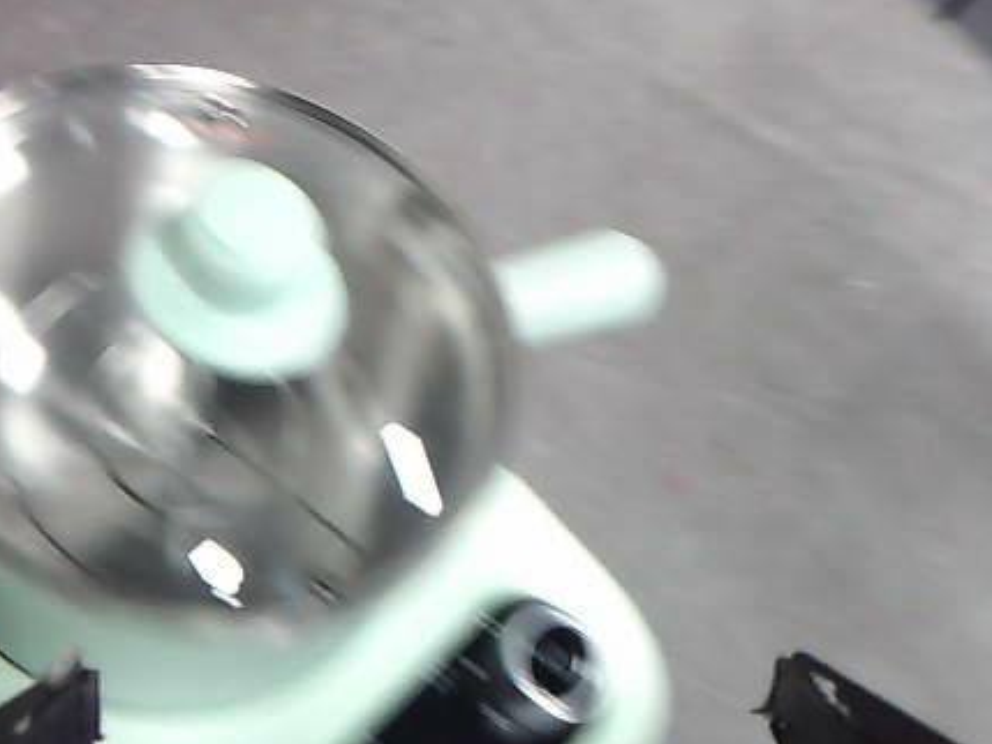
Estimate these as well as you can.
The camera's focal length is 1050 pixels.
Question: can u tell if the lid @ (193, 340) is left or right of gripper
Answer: left

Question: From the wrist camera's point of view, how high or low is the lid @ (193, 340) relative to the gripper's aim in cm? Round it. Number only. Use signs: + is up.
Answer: +1

